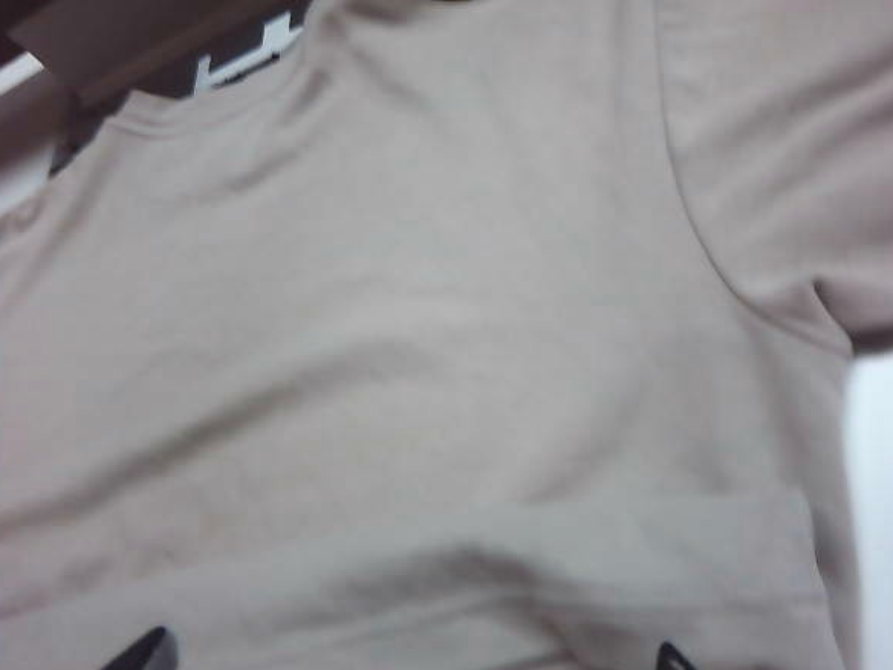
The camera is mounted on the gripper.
> how far is the sleeve at column 809, row 110 off the gripper centerline, left or right? A rough figure will do. Write numbers in words.
right twelve centimetres
> Distance between end-effector fingertips and the T-shirt at column 418, row 352? A rough figure will do. Write numbers in words.
nineteen centimetres
> up/down in my cam frame to face the sleeve at column 809, row 110
up
> how far do the fingers have to go forward to get to the sleeve at column 809, row 110
A rough figure will do. Write numbers in words.
nineteen centimetres
